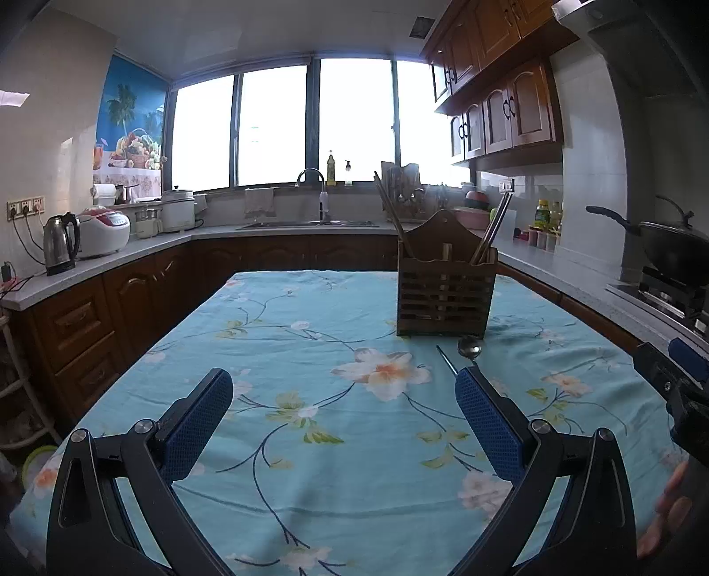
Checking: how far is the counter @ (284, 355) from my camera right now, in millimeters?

Roughly 338 mm.

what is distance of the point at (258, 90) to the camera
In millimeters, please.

Roughly 1728 mm from the viewpoint.

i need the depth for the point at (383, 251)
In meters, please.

Depth: 1.396 m.

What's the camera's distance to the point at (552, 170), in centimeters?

99.3 cm from the camera.

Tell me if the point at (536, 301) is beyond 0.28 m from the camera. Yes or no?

yes

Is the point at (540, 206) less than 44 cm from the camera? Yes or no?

no

